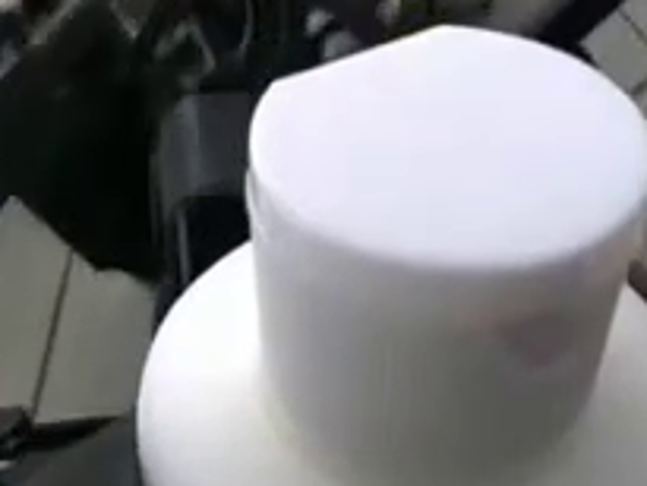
Query: Find the distance between the surface at column 124, row 127 and the camera. Use inches. No need to be exact. Number only.
Result: 11
Query: Find the distance between the surface at column 279, row 263 and the camera. Use inches. No need to be exact. Number only.
Result: 3
Query: Find the distance between the surface at column 310, row 105 and the camera. Use inches. No need to be exact. Number only.
Result: 3
